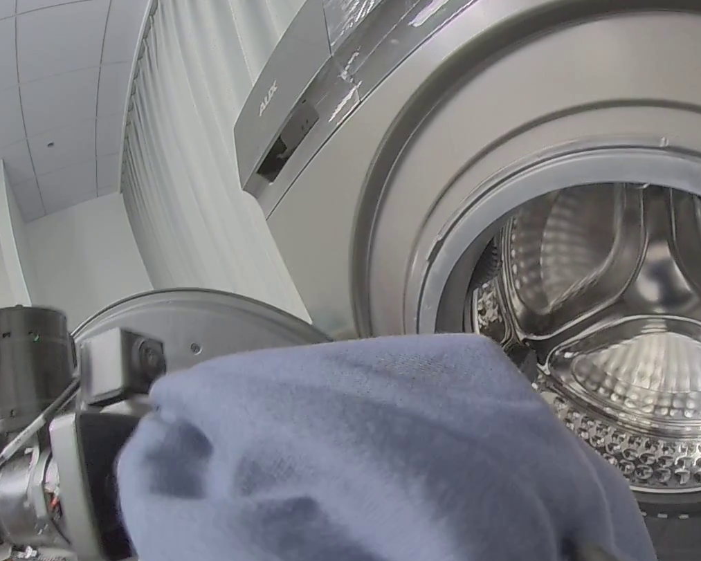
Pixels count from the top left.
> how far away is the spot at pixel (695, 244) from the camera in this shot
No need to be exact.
0.29 metres
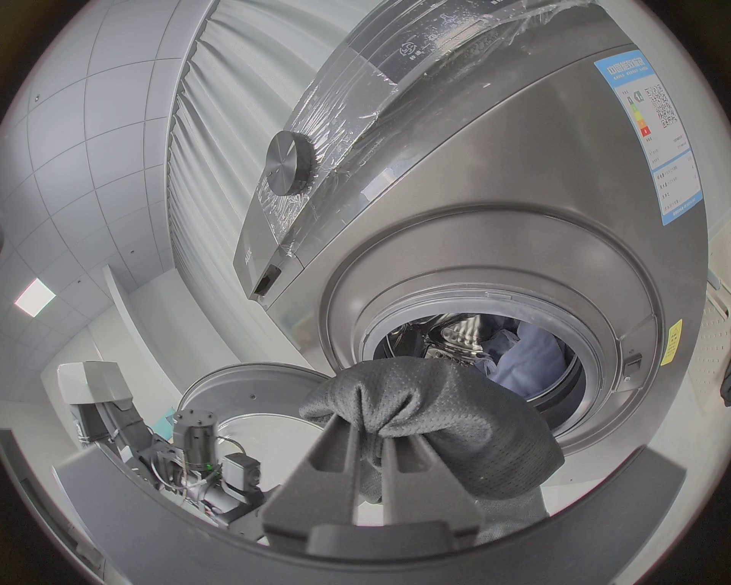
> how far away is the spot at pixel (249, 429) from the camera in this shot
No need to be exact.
0.27 metres
